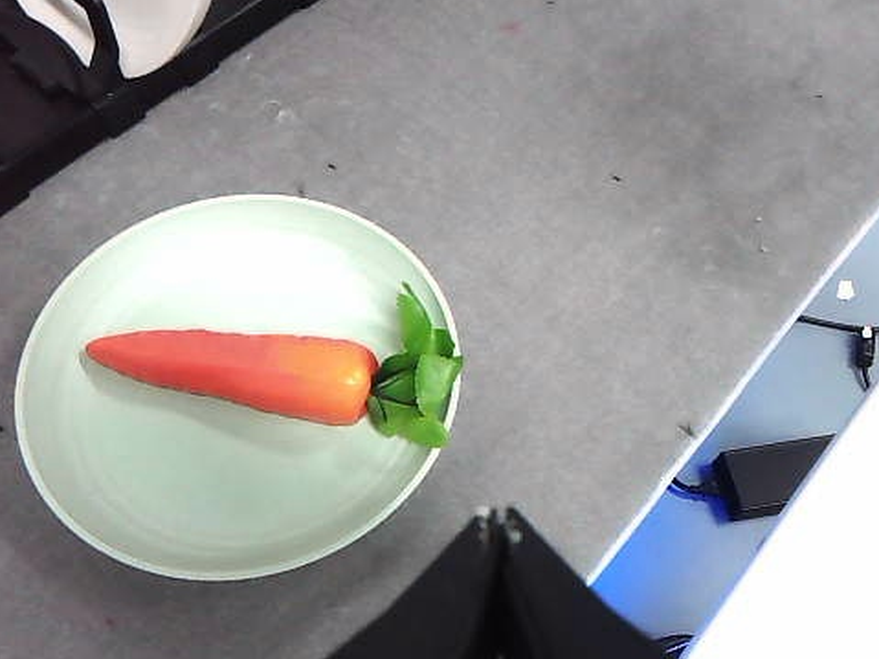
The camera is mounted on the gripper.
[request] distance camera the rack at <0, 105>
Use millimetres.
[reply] Approximately 463 millimetres.
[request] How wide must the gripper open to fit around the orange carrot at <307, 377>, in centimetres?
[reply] Approximately 3.2 centimetres.
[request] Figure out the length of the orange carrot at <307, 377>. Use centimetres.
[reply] Approximately 13.4 centimetres.
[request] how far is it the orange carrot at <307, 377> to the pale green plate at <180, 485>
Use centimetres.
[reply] Approximately 7.7 centimetres.
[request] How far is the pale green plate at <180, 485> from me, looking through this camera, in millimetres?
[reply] Approximately 382 millimetres.
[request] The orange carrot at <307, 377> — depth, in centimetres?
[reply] Approximately 37.6 centimetres.
